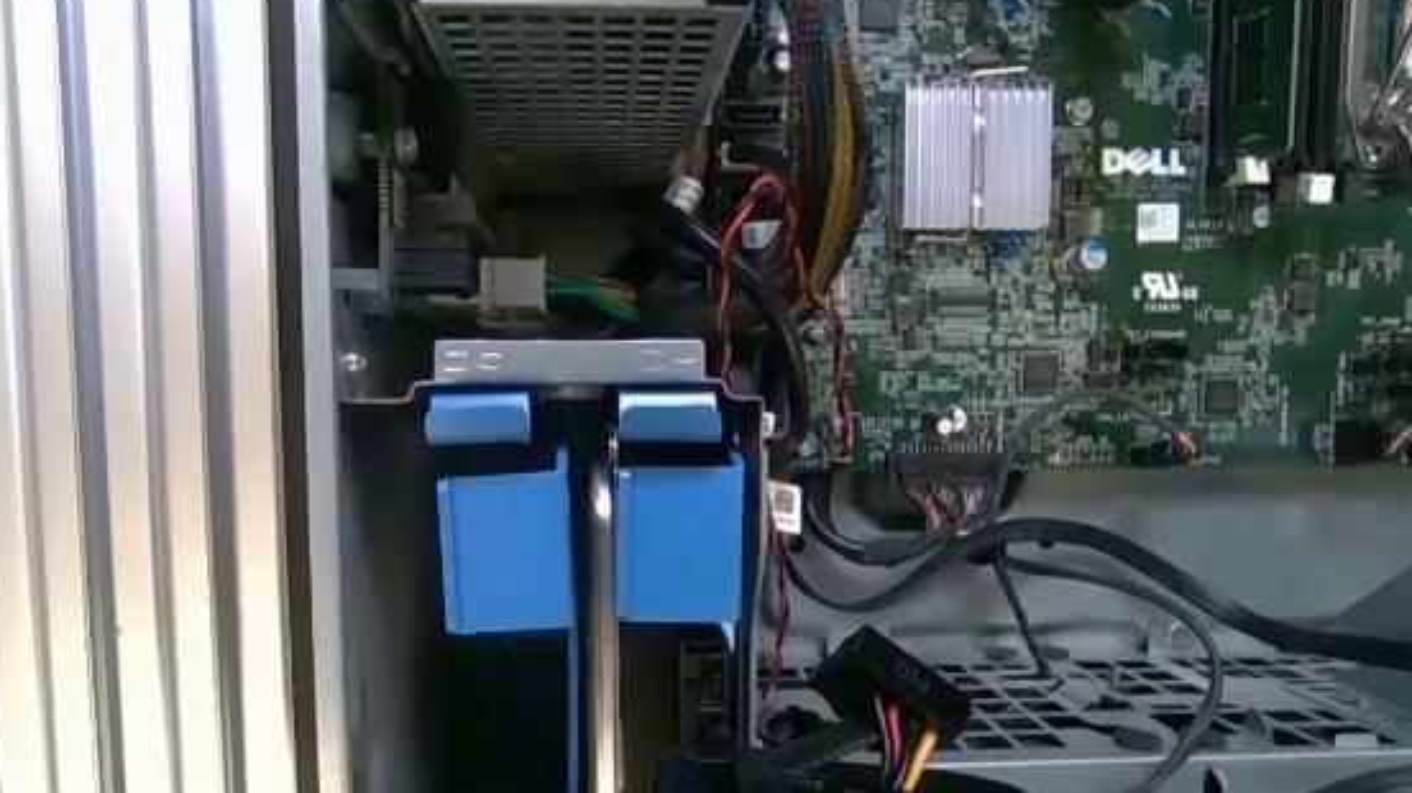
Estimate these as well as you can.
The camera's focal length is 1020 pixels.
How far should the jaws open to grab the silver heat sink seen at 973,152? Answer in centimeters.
4.5 centimeters
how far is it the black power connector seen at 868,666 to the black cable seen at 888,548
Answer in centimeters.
14.0 centimeters
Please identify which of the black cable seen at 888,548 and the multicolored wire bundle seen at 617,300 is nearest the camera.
the multicolored wire bundle
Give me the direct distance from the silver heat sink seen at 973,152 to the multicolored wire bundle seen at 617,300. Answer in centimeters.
12.8 centimeters
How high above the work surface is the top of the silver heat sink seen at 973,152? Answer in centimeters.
2.1 centimeters
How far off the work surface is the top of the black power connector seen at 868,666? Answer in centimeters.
15.8 centimeters
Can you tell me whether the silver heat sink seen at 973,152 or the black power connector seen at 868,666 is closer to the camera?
the black power connector
